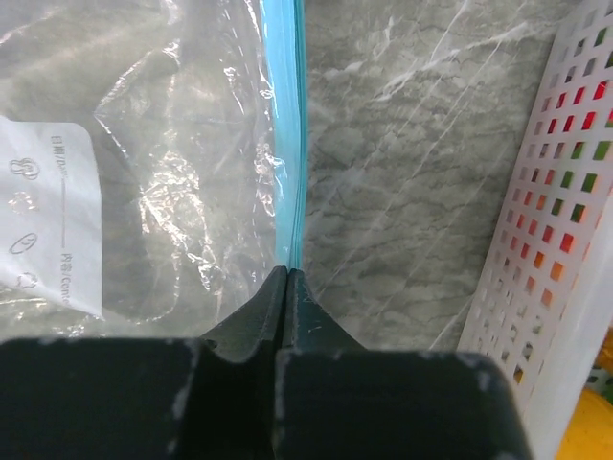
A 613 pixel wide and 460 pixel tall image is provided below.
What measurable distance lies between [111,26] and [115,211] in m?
0.083

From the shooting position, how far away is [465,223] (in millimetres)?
203

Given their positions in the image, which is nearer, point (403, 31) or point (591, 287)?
point (591, 287)

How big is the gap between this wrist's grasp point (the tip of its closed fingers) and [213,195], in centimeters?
6.5

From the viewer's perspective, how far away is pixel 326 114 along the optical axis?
7.14 inches

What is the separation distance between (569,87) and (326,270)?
0.135 metres

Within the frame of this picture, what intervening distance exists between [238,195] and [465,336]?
0.147m

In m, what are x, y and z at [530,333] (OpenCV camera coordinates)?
(0.080, 0.036, 0.132)

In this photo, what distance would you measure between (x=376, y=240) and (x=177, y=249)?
104mm

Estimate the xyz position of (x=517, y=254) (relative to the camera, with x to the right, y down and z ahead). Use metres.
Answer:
(0.093, 0.010, 0.162)

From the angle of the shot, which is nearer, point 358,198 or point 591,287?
point 591,287

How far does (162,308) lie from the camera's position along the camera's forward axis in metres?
0.199

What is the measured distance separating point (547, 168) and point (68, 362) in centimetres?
17.3

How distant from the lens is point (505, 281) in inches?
6.64

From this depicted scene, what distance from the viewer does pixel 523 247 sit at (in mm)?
157

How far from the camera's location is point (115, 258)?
0.190 metres

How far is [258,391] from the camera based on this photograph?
0.053m

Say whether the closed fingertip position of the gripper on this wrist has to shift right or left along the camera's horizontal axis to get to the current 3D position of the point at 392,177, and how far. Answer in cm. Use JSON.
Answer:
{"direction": "right", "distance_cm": 5.1}

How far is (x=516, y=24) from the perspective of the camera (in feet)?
0.587

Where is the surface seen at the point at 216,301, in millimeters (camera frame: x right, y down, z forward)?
(-47, 37, 201)

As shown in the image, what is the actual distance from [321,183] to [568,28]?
0.129m

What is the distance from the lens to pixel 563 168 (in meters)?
0.138

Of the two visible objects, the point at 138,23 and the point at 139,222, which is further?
the point at 139,222

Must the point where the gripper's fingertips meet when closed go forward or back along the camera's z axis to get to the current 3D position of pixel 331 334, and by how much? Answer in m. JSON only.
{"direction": "back", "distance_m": 0.067}

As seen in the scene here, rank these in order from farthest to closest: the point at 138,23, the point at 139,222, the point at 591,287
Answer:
the point at 139,222 > the point at 138,23 > the point at 591,287

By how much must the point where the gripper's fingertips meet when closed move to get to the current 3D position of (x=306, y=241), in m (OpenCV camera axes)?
(0.006, -0.013, 0.048)

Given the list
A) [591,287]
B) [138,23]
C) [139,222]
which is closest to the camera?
[591,287]
